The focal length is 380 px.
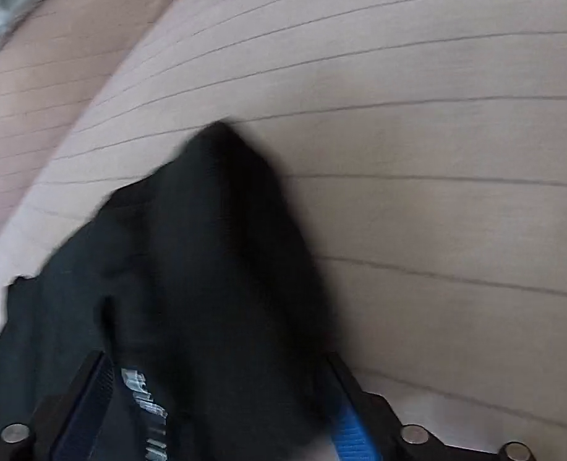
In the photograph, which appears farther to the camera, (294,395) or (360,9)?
(360,9)

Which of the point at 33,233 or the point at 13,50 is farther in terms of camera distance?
the point at 13,50

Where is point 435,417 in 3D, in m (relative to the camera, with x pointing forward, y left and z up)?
(0.085, -0.041, -0.046)

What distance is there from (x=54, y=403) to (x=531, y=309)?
12.0cm

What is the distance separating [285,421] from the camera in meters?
0.092

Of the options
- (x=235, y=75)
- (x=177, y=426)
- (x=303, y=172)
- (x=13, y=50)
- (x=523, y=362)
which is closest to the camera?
(x=523, y=362)

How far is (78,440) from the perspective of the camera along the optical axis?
0.068m

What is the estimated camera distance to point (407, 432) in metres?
0.070

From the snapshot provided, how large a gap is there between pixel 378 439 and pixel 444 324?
0.039m

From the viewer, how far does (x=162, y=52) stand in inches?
11.64

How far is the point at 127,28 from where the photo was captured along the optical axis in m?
0.447

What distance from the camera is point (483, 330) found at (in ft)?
0.290

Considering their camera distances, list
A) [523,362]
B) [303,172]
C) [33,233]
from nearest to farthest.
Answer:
[523,362]
[303,172]
[33,233]

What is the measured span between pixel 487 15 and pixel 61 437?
0.638ft

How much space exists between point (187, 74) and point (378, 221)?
18.8 cm

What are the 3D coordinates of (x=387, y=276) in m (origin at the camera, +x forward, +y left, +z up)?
(0.110, -0.031, -0.013)

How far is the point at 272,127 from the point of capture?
0.167 m

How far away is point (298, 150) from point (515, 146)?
84mm

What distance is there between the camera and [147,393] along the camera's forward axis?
4.01 inches

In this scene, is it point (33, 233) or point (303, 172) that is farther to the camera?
point (33, 233)

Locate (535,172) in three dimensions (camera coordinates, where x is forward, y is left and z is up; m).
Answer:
(0.095, -0.075, 0.018)

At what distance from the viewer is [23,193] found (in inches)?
17.76

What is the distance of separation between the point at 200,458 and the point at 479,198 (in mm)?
112
